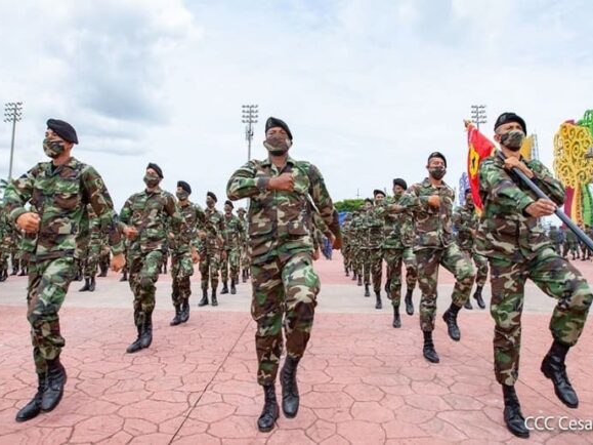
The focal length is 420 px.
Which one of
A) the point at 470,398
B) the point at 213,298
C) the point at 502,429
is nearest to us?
the point at 502,429

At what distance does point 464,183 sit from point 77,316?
39187mm

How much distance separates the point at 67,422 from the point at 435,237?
4080 millimetres

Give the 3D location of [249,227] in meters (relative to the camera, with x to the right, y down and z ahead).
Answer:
(-0.39, 0.04, 3.42)

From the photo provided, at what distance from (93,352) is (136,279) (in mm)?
966

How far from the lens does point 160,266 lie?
531 cm

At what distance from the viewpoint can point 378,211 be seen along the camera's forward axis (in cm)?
916

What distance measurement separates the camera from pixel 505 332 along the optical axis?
3.07m

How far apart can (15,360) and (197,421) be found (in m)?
2.77

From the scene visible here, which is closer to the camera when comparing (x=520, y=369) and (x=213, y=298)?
(x=520, y=369)

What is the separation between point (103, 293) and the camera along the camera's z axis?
10041 mm

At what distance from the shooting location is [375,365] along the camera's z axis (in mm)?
4356

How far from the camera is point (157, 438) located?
276 cm

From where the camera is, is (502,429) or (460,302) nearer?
(502,429)

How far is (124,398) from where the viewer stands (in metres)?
3.45

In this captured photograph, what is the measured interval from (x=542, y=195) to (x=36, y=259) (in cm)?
398

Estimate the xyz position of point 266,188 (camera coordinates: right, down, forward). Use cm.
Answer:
(-22, -26, 312)

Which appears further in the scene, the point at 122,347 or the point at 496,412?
the point at 122,347

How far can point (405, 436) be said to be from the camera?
280 cm

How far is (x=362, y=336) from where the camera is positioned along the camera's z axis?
18.5 ft

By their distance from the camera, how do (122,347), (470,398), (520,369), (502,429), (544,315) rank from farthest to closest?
(544,315)
(122,347)
(520,369)
(470,398)
(502,429)

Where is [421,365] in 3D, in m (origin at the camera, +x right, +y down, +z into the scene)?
(1.31, 1.50, 4.35)

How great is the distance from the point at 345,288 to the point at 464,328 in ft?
18.0
